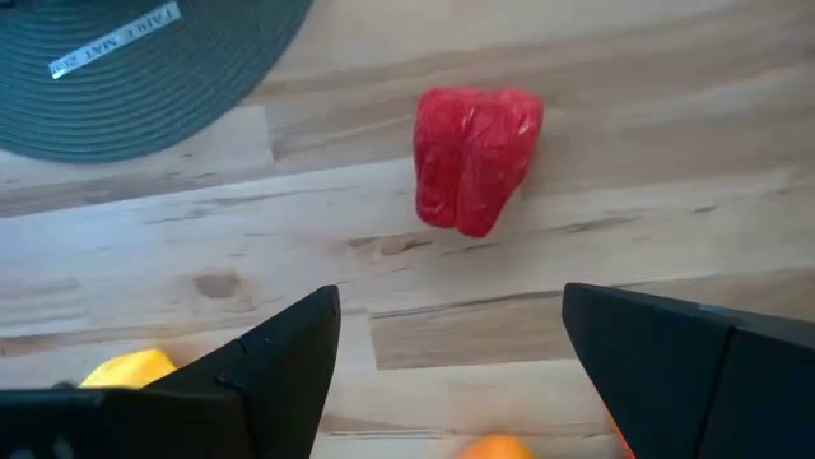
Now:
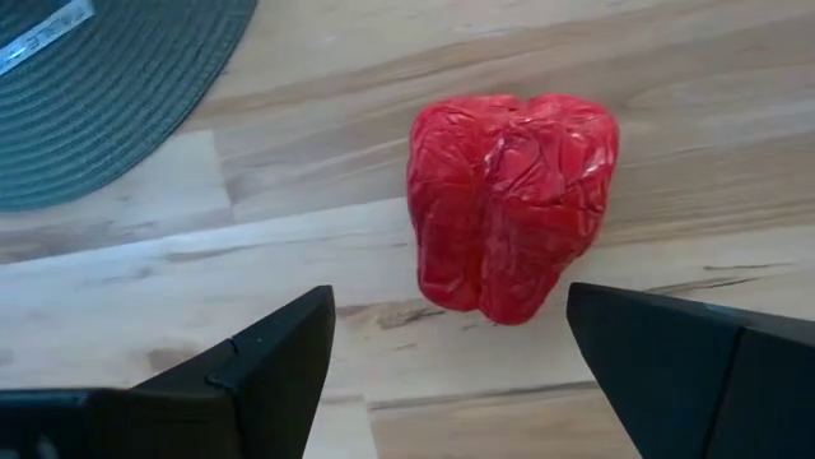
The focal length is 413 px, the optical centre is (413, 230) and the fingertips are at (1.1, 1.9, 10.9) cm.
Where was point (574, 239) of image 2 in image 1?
[514, 172]
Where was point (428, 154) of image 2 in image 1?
[428, 118]
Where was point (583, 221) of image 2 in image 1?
[519, 161]
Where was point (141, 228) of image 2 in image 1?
[200, 178]
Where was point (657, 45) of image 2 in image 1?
[574, 61]
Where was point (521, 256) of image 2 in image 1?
[482, 184]
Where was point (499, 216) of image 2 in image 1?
[470, 156]
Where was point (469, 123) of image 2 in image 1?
[453, 100]
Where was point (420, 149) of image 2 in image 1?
[423, 115]
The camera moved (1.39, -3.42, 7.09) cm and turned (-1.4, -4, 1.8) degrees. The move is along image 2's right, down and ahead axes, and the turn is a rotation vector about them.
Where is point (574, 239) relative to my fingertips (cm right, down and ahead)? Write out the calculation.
In image 1: (514, 172)
Lens distortion: small
With the camera's turn undone = (514, 172) rotated by (1.4, 4, -1.8) degrees = (543, 157)
Parallax in y = 157 - 239 = -82 px
Pixels from centre = 157 - 230 = -73 px
Depth = (focal length * move down - pixels from centre * move ahead) / parallax = (413 * (-3.42) - (-73) * 7.09) / (-82) = (-1412.46 - (-517.57)) / (-82) = -894.89 / (-82) = 10.9 cm
Right of the camera = (x - centre x) * depth / focal length = (574 - 413) * 10.9 / 413 = 4.2 cm
Down from the camera = (y - centre y) * depth / focal length = (239 - 230) * 10.9 / 413 = 0.2 cm
Offset = (right, down, depth) - fingertips = (4.2, 0.2, 10.9) - (1.1, 1.9, 10.9) = (3.1, -1.7, 0.0) cm
Between the fingers? maybe
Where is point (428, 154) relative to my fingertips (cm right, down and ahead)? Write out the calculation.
In image 1: (428, 118)
Lens distortion: small
With the camera's turn undone = (428, 118) rotated by (1.4, 4, -1.8) degrees = (453, 106)
Parallax in y = 106 - 154 = -48 px
Pixels from centre = 106 - 230 = -124 px
Depth = (focal length * move down - pixels from centre * move ahead) / parallax = (413 * (-3.42) - (-124) * 7.09) / (-48) = (-1412.46 - (-879.16)) / (-48) = -533.3 / (-48) = 11.1 cm
Right of the camera = (x - centre x) * depth / focal length = (428 - 413) * 11.1 / 413 = 0.4 cm
Down from the camera = (y - centre y) * depth / focal length = (154 - 230) * 11.1 / 413 = -2.0 cm
Offset = (right, down, depth) - fingertips = (0.4, -2.0, 11.1) - (1.1, 1.9, 10.9) = (-0.7, -3.9, 0.2) cm
Between the fingers? no
